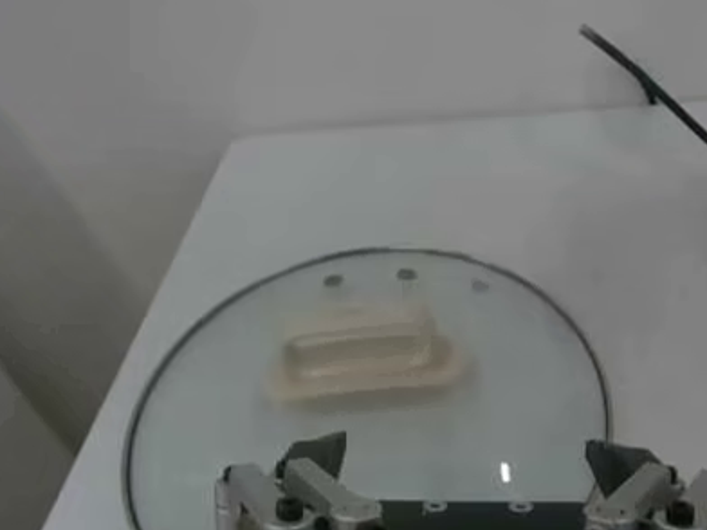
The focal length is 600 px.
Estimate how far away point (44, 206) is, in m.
0.67
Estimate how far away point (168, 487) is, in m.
0.32
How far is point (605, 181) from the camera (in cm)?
53.2
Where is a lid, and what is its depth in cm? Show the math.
Pixel: (403, 347)
Edges: (126, 492), (579, 334)
Span in the image = sqrt((579 - 126)**2 + (492 - 334)**2) = 480 px
True span ~ 28.4 cm
Depth = focal length * true span / span in the image = 600 * 28.4 / 480 = 35.5 cm
